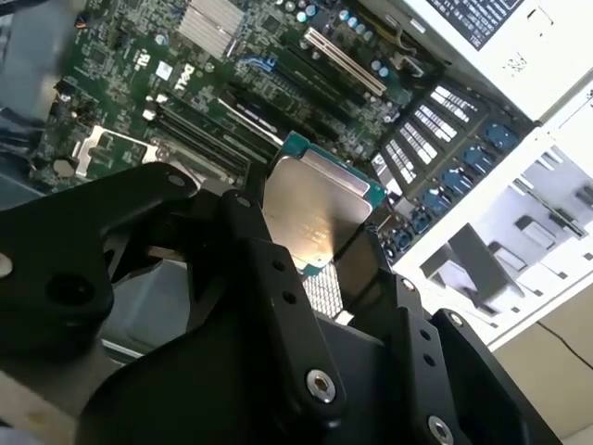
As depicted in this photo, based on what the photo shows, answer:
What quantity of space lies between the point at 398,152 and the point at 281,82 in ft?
0.415

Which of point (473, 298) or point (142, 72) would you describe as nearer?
point (142, 72)

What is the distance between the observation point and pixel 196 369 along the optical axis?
0.064 m

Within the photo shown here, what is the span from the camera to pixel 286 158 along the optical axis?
0.133 m

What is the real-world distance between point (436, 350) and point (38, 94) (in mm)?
427

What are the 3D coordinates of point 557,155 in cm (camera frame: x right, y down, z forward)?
(28.8, -7.3, 39.9)

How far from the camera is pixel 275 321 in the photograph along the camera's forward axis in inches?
2.77

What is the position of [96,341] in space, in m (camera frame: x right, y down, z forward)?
(-0.035, 0.021, 0.064)

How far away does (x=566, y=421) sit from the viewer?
2304 millimetres

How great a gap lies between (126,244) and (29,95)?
0.374m

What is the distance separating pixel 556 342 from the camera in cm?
183.5

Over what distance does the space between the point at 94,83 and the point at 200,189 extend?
0.989 ft

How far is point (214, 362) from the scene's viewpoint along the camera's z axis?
6.7cm

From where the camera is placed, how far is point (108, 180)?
9.2 centimetres

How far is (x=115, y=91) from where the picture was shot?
1.130 feet

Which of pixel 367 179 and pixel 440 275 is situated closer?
pixel 367 179

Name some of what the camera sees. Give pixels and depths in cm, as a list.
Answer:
- cpu (319, 205): 14.4 cm
- board (139, 56): 32.9 cm

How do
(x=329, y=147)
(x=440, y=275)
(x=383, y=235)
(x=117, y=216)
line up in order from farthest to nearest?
1. (x=440, y=275)
2. (x=329, y=147)
3. (x=383, y=235)
4. (x=117, y=216)
